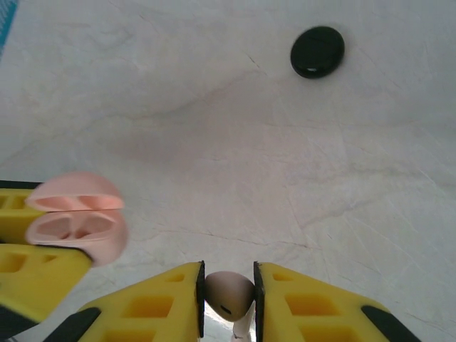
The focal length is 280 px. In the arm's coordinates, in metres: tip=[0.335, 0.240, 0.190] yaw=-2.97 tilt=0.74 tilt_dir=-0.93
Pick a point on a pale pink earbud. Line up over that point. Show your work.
Pale pink earbud: pixel (229, 293)
Going straight down, the gripper lands at: (229, 277)
Offset right in the image: about 0.003 m
Offset up in the image: about -0.004 m
Image right, in the arm's axes = (cos(yaw), sin(yaw)) = (cos(-2.97), sin(-2.97)) = (-0.985, -0.171)
Image up, in the arm's axes = (-sin(yaw), cos(yaw)) = (0.171, -0.985)
Move = offset right * image right + offset up * image up = 0.003 * (-0.985, -0.171) + (-0.004) * (0.171, -0.985) = (-0.004, 0.003) m
Goal = tip + move = (0.335, 0.240) + (-0.004, 0.003) = (0.331, 0.243) m
Distance to move = sqrt((-0.004)^2 + 0.003^2) = 0.005 m
Lined up before the move (within 0.02 m)? 0.005 < 0.02, so yes
